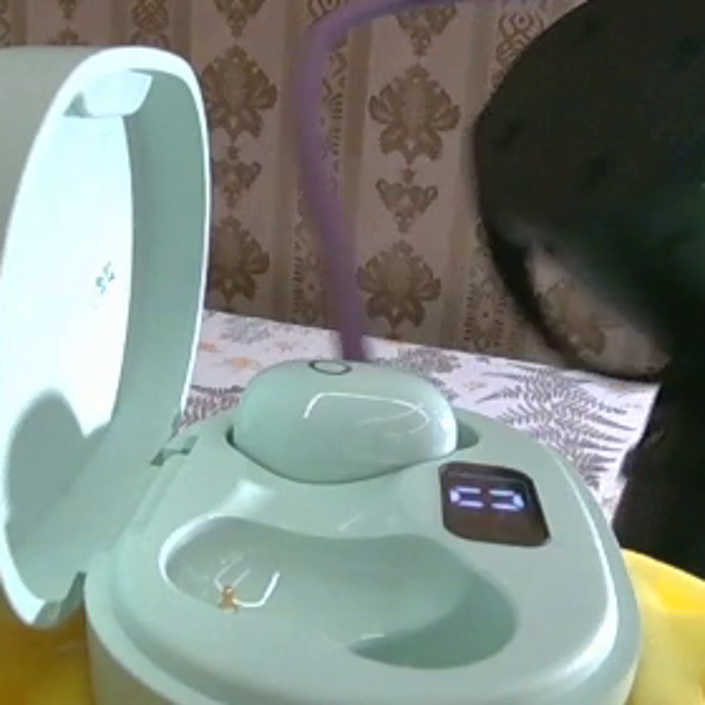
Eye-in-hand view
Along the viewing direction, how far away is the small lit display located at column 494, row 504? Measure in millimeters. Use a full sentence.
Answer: The small lit display located at column 494, row 504 sits 80 millimeters from the camera.
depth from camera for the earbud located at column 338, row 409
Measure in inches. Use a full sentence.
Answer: From the viewpoint of this photo, the earbud located at column 338, row 409 is 3.5 inches away.
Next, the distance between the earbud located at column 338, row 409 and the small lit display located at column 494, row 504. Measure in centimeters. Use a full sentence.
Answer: From the earbud located at column 338, row 409 to the small lit display located at column 494, row 504 it is 1.7 centimeters.
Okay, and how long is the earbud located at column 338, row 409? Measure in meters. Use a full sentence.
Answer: The object referred to as the earbud located at column 338, row 409 is roughly 0.020 meters long.
